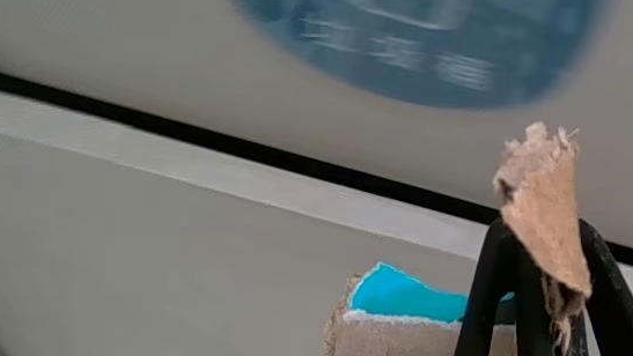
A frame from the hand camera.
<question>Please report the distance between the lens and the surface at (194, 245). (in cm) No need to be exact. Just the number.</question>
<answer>31</answer>
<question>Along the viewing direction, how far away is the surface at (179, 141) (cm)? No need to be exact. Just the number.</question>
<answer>29</answer>
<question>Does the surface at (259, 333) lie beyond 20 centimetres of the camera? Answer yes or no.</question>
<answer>Yes.</answer>
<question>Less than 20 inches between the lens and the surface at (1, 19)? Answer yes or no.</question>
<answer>Yes.</answer>
